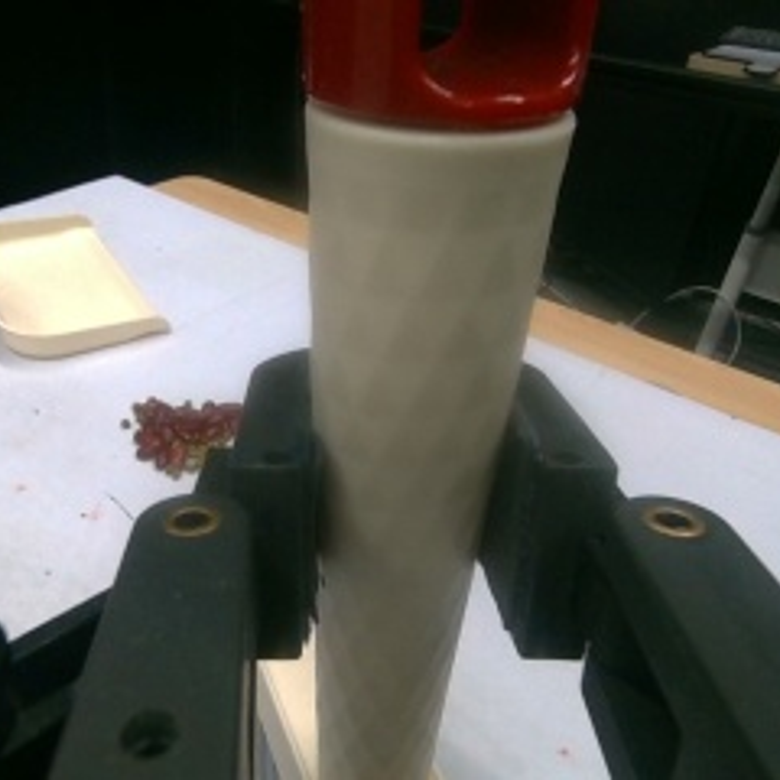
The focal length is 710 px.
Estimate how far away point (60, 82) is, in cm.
132.7
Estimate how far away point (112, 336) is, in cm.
45.1
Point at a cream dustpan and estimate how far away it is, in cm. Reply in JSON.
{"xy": [43, 284], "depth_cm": 50.9}
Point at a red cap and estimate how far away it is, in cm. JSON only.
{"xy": [498, 76], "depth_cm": 6.2}
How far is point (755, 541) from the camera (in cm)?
34.2
